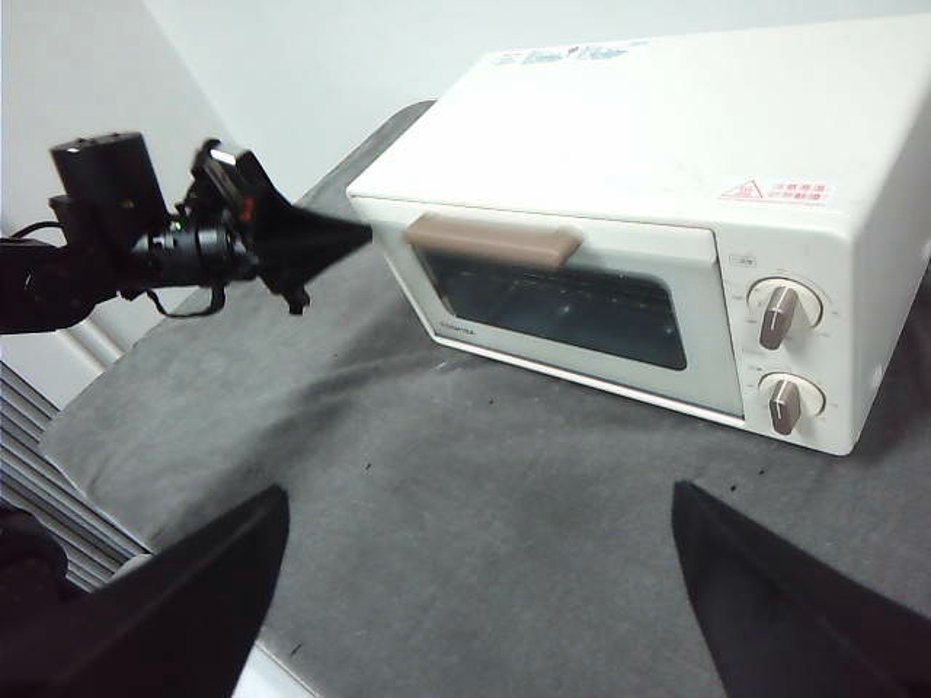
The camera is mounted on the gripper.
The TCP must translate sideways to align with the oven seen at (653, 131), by 11.1 cm right.
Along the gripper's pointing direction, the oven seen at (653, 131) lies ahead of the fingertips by 33.1 cm.
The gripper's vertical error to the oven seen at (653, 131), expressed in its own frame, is 4.9 cm up.
